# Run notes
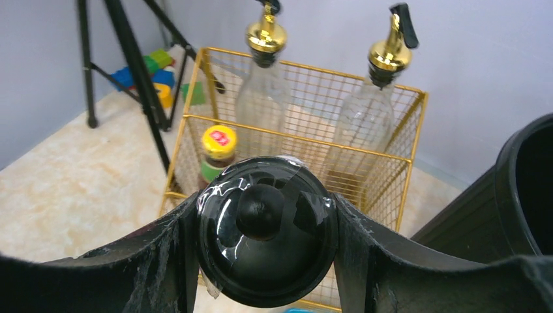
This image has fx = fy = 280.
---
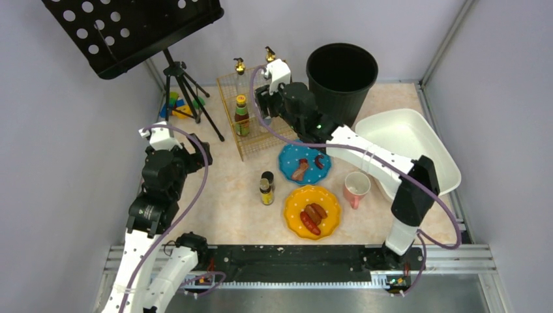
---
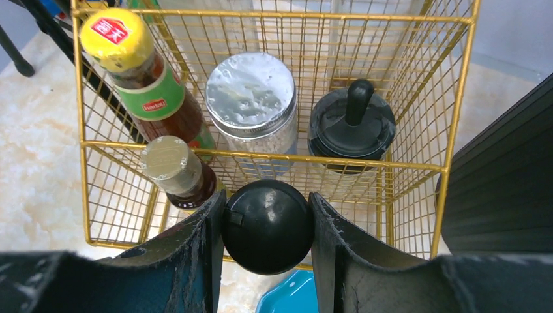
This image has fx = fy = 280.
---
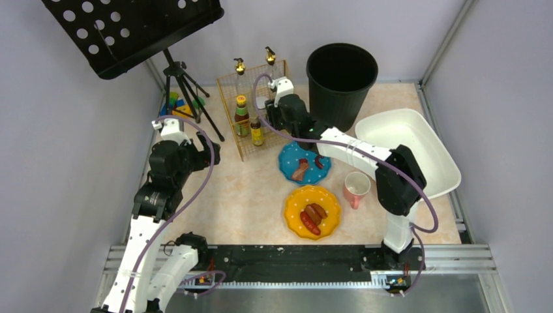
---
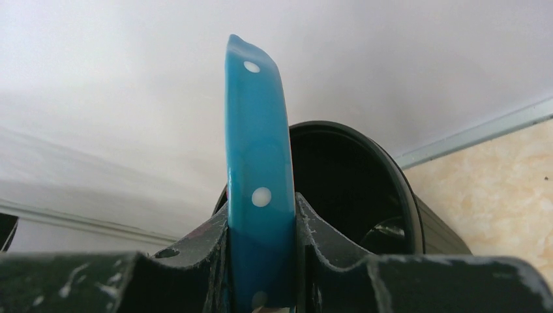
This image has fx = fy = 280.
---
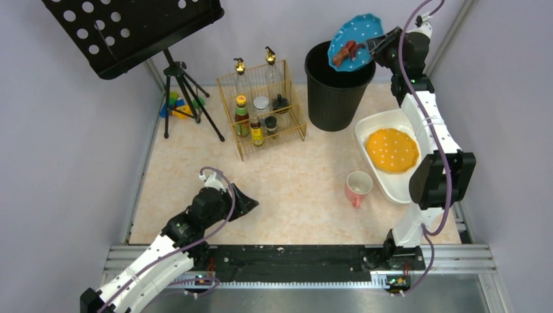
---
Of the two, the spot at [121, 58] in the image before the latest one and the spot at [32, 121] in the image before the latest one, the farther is the spot at [32, 121] in the image before the latest one.
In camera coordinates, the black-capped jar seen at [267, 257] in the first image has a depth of 109 mm.
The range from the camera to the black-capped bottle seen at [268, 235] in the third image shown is 119 mm.
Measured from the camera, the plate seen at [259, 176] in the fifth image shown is 105 mm away.
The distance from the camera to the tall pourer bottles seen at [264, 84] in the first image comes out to 278 mm.
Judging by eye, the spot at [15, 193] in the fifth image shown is 667 mm from the camera.
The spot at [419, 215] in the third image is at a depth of 319 mm.
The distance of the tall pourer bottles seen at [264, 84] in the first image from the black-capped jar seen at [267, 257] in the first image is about 203 mm.
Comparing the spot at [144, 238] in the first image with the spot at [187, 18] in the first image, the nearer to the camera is the spot at [144, 238] in the first image.
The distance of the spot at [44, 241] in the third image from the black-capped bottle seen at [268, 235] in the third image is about 362 mm.
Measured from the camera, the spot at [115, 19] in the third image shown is 143 mm away.
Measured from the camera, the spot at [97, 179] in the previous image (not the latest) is 608 mm away.
